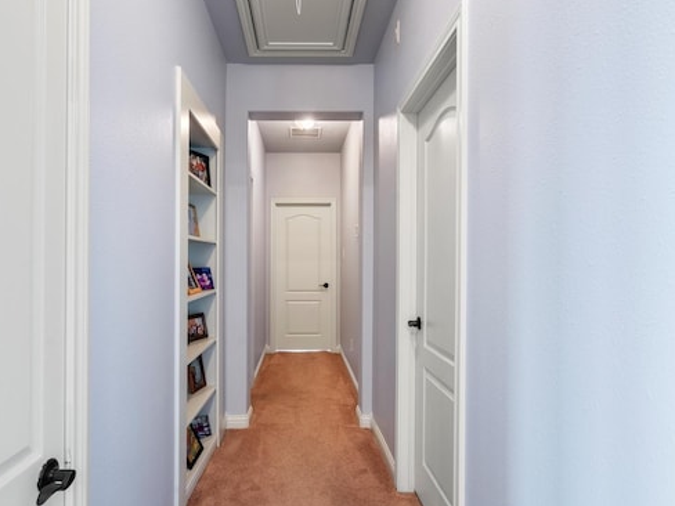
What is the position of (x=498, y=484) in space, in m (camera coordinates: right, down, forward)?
(0.44, 0.64, 1.22)

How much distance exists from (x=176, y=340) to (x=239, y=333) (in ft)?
4.02

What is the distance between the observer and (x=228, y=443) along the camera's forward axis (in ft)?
9.42

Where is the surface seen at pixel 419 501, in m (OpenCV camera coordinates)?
(0.41, 1.26, 2.23)

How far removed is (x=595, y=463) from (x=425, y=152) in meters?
1.67

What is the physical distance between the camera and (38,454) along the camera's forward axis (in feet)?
2.76

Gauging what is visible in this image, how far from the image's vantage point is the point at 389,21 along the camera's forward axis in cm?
263

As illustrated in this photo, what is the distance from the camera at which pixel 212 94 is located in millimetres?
2679

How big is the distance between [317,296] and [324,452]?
337cm

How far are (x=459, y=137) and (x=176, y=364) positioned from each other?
1.50 metres

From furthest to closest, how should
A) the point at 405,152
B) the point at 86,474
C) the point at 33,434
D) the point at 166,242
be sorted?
the point at 405,152 > the point at 166,242 > the point at 86,474 > the point at 33,434

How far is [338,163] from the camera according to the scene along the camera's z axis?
19.7 ft

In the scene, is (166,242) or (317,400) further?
(317,400)

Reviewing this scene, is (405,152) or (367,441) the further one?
(367,441)

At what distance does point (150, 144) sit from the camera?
1602 mm

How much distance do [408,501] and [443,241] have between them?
138 centimetres

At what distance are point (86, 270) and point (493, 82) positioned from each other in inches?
47.3

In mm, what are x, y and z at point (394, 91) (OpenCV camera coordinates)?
(319, -918, 2543)

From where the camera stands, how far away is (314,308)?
6.05 meters

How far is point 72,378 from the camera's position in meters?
0.96

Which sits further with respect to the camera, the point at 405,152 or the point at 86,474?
the point at 405,152

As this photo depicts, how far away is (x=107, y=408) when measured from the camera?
47.1 inches

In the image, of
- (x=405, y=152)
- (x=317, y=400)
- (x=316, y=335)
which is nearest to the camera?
(x=405, y=152)
